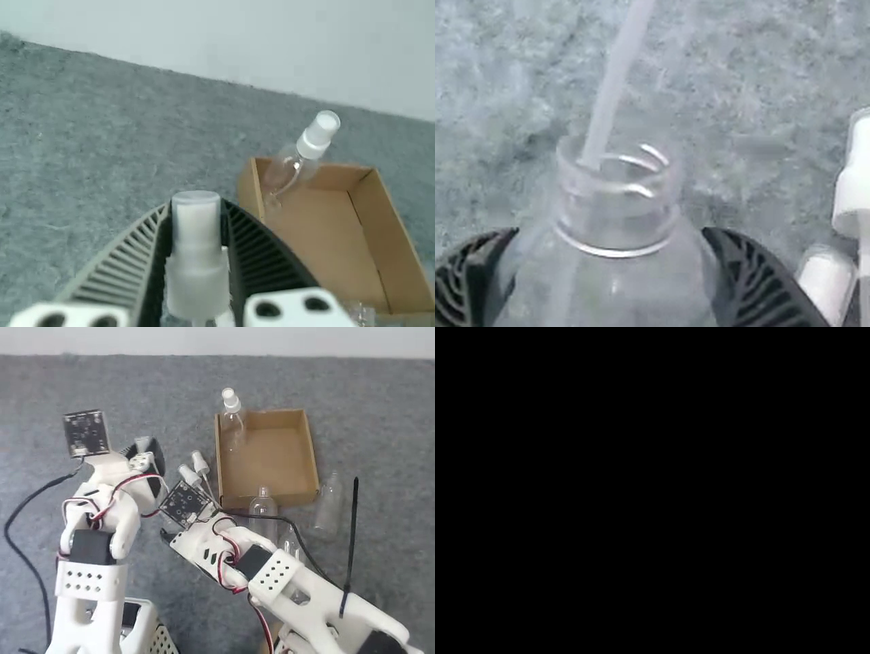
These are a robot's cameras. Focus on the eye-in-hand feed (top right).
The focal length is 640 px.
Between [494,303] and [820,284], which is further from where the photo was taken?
[820,284]

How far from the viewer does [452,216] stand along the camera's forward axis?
207 mm

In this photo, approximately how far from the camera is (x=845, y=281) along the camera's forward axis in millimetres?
201

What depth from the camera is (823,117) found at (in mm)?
230

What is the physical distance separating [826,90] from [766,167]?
0.127 feet

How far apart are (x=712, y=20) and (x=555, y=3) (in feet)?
0.19

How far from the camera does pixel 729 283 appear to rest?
11.3 cm

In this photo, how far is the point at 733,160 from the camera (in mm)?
221

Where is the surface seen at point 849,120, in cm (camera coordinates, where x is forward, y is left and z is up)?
(23.0, -7.0, 1.5)

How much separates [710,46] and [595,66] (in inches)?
1.71

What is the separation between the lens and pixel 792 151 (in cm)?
22.4

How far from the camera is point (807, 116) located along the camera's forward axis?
9.02 inches

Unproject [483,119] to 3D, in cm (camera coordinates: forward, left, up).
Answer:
(21.8, 5.8, 1.5)

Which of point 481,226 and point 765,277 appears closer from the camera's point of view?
point 765,277

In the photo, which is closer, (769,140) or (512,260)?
(512,260)

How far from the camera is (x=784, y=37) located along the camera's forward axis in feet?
0.79

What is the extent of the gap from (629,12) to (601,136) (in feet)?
0.17

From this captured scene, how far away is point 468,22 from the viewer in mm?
229

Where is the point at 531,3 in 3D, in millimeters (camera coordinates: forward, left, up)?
(234, 45, 59)

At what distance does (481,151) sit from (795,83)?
0.11 metres
